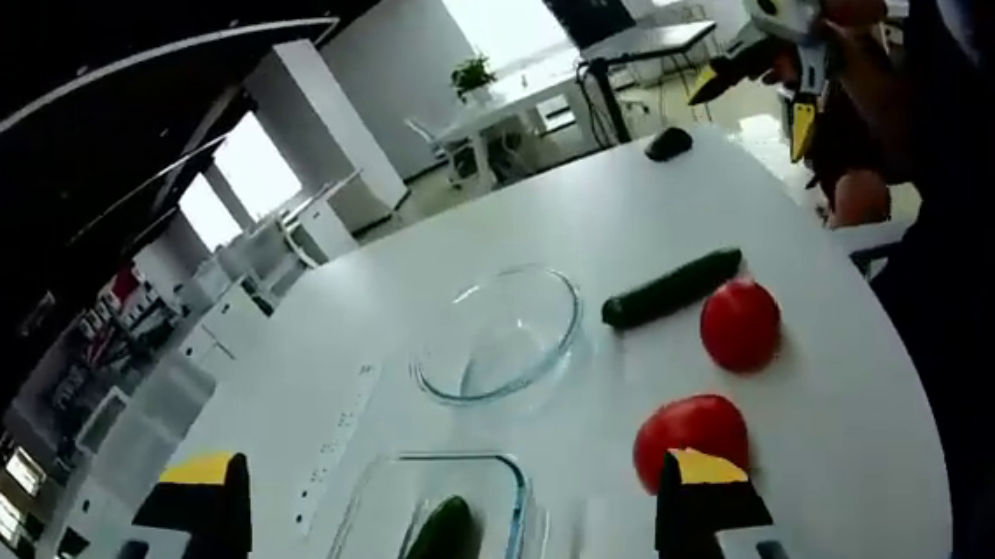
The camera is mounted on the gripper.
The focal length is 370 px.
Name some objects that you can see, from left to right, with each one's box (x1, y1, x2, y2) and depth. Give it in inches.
1. white power strip: [294, 363, 380, 536]; 13.8 in
2. round glass bowl: [412, 265, 582, 405]; 16.1 in
3. white desk: [436, 51, 599, 191]; 80.9 in
4. green potted plant: [450, 54, 498, 102]; 95.4 in
5. green cucumber: [603, 247, 743, 329]; 11.3 in
6. red tomato: [634, 394, 750, 494]; 6.1 in
7. black computer mouse: [645, 126, 692, 163]; 20.0 in
8. red tomato: [701, 280, 781, 371]; 7.7 in

